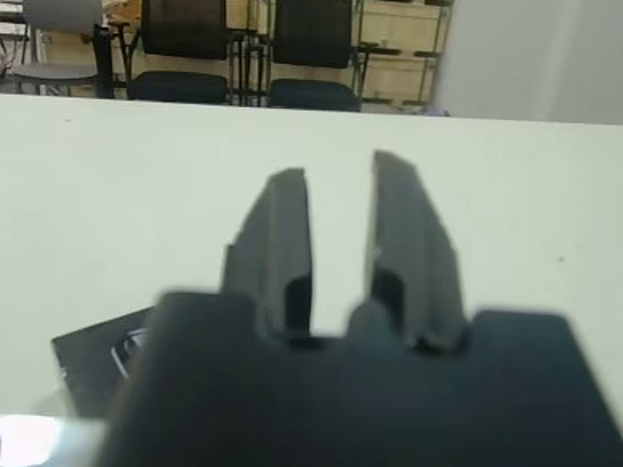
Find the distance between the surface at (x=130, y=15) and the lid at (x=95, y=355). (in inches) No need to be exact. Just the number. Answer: 101
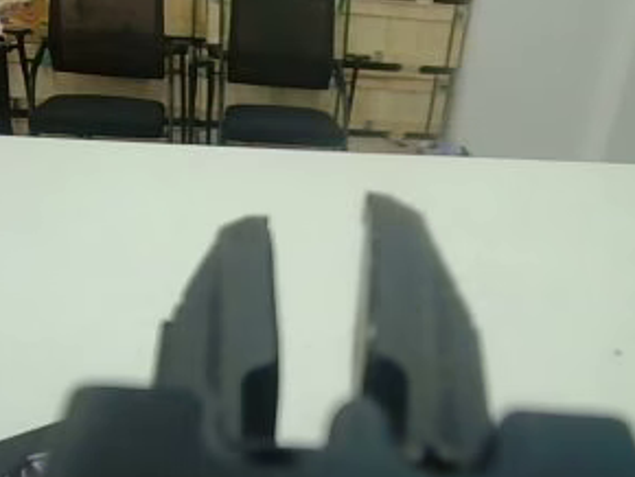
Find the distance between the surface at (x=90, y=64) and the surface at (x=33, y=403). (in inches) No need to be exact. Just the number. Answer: 89
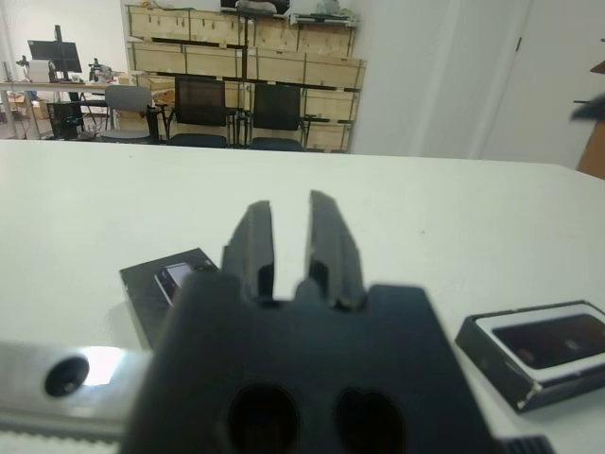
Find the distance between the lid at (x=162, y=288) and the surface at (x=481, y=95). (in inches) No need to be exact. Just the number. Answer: 96
